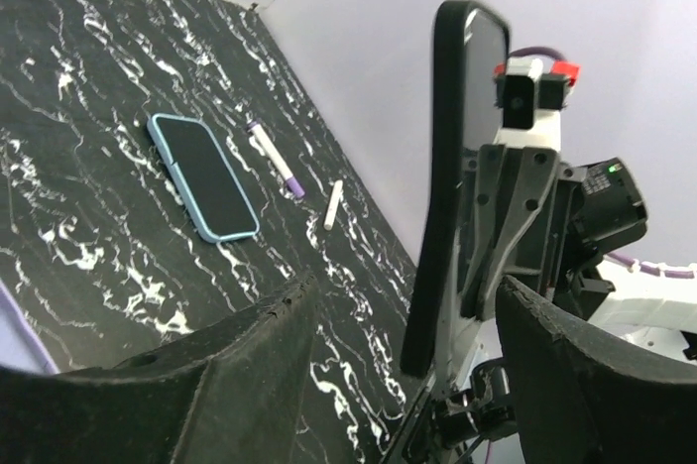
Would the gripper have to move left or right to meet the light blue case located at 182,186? left
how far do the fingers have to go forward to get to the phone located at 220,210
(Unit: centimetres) about 22.4 cm
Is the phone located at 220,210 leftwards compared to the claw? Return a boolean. true
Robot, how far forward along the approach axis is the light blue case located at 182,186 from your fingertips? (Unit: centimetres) about 22.4 cm
